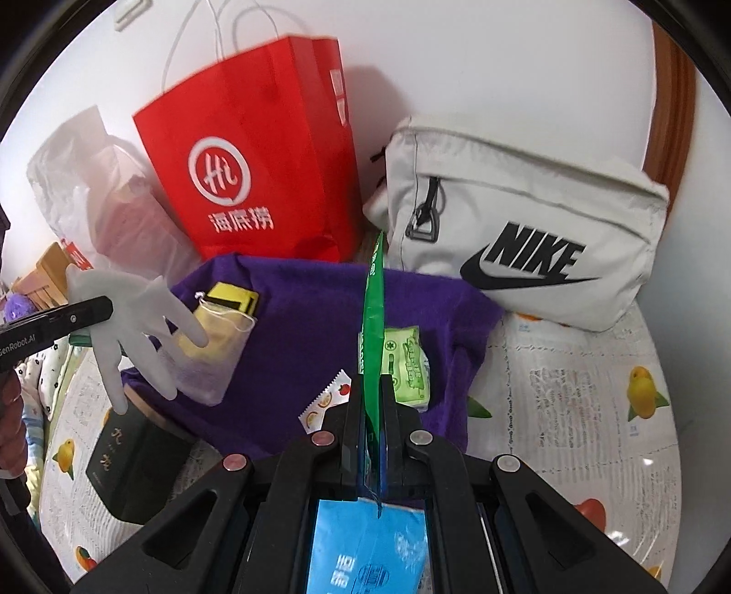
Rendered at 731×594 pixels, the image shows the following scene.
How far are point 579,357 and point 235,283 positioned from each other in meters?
0.408

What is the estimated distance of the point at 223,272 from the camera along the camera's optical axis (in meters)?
0.328

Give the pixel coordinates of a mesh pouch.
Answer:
(219, 338)

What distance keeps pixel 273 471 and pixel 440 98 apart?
385 mm

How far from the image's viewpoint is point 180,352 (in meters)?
0.226

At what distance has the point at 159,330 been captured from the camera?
0.185 metres

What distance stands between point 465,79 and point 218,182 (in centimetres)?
31.4

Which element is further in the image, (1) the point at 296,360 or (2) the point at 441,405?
(1) the point at 296,360

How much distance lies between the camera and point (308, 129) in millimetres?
203

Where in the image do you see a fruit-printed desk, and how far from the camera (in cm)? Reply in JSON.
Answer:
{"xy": [571, 389], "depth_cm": 21.2}

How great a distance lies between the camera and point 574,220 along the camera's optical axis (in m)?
0.195

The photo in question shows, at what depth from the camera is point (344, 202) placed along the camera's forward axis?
0.302 m

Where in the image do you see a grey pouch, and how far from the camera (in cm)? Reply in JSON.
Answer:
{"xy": [525, 238], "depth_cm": 21.6}

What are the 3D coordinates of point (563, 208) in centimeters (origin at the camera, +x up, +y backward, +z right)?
(9.2, -19.7, 17.2)

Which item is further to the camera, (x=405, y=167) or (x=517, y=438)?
(x=405, y=167)

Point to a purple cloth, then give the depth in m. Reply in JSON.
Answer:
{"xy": [297, 329], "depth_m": 0.289}

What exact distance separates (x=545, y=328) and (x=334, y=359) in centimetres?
22.3

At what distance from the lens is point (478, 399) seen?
223mm

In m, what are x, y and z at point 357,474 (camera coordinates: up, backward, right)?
(-0.045, -0.068, -0.004)

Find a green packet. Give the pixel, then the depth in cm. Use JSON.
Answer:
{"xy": [372, 320], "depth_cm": 11.7}

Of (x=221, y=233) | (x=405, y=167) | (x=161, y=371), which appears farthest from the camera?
(x=221, y=233)

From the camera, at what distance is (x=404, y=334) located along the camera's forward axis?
237 mm
